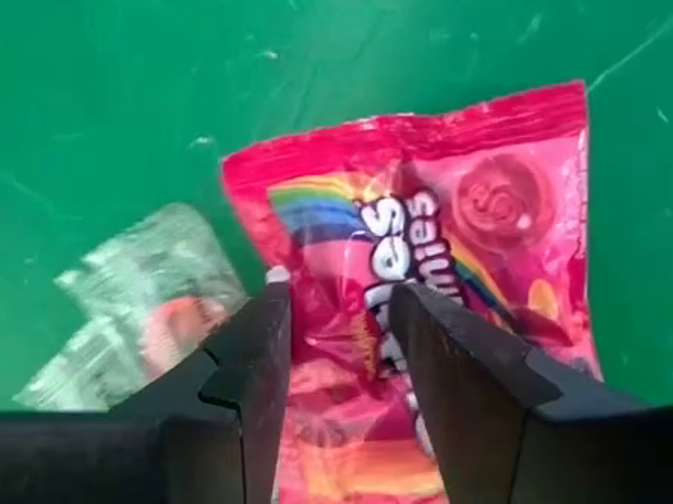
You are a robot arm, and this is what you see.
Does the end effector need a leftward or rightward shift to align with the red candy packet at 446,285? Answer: For the red candy packet at 446,285, it's right.
